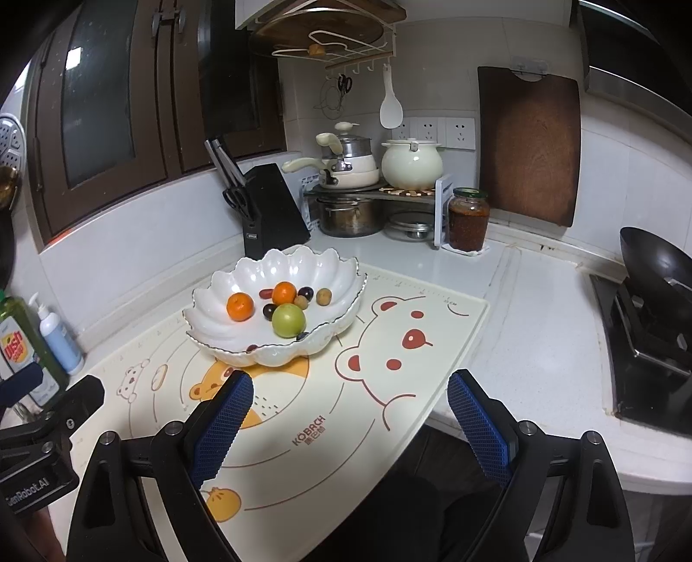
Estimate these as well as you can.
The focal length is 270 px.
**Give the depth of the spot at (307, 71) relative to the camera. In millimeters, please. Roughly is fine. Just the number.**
603

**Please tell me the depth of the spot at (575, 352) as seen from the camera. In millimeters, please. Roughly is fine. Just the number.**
293

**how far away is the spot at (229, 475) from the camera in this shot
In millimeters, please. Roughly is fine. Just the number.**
209

